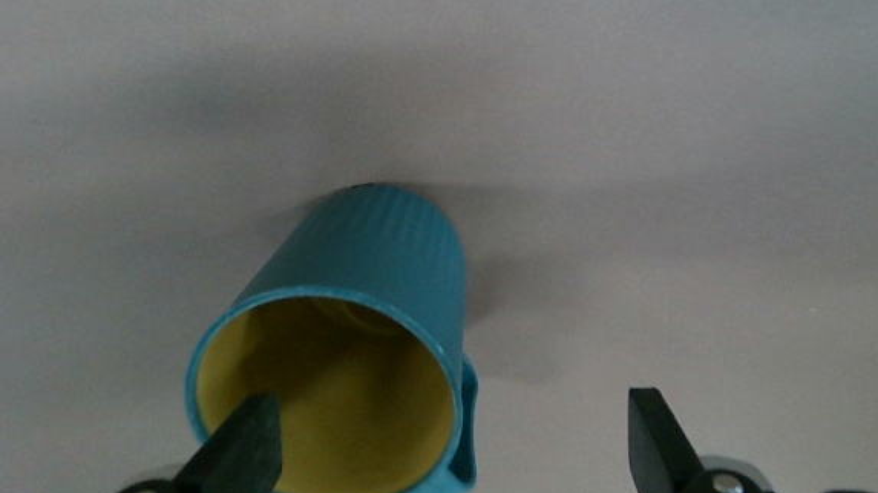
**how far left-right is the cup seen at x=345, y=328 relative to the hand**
left 2.1 inches

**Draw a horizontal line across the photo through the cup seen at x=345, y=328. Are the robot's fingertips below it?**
yes

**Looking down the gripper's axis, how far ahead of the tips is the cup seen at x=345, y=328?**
about 3.6 inches

